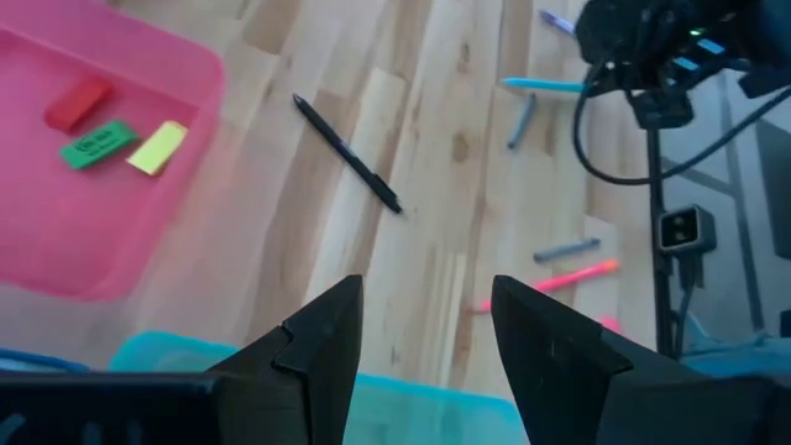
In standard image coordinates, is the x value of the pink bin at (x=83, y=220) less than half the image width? yes
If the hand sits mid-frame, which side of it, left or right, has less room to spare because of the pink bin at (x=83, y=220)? left
